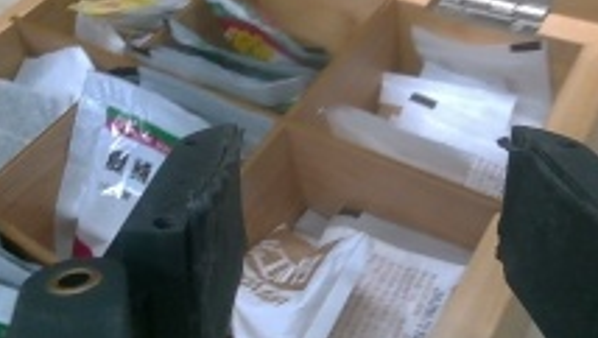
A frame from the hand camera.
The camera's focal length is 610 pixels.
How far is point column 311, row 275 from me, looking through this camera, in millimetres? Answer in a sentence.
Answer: The distance between the lens and point column 311, row 275 is 159 millimetres.
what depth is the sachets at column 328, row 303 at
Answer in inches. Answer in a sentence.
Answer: The z-distance from the camera to the sachets at column 328, row 303 is 6.1 inches.
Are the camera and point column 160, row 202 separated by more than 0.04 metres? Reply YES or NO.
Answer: YES.
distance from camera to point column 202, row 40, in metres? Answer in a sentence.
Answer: The estimated depth of point column 202, row 40 from the camera is 0.234 metres.
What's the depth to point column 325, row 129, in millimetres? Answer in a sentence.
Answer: The distance between the lens and point column 325, row 129 is 187 millimetres.
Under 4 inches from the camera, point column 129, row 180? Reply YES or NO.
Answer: NO.
